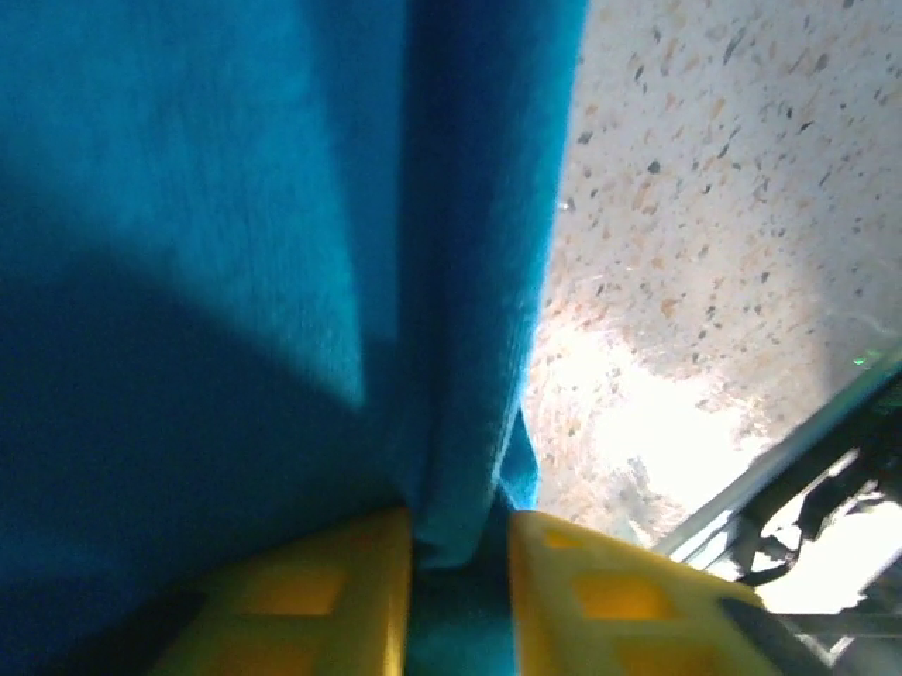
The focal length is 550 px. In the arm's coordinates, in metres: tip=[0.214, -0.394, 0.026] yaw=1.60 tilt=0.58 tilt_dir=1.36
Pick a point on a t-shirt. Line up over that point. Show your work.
T-shirt: at (212, 211)
Spot straight below the gripper: (458, 538)
Gap right in the picture ~ -0.024 m
Gap up in the picture ~ 0.061 m
Picture right, in the arm's axes = (cos(yaw), sin(yaw)) = (cos(1.60), sin(1.60)) = (-0.029, 1.000)
Picture up, in the arm's axes = (-sin(yaw), cos(yaw)) = (-1.000, -0.029)
Move = gap right * picture right + gap up * picture up = -0.024 * (-0.029, 1.000) + 0.061 * (-1.000, -0.029) = (-0.060, -0.026) m
New position = tip + move = (0.214, -0.394) + (-0.060, -0.026) = (0.154, -0.420) m
Distance to move = sqrt((-0.060)**2 + (-0.026)**2) = 0.065 m
Lined up already (within 0.02 m)? 0.065 >= 0.02, so no
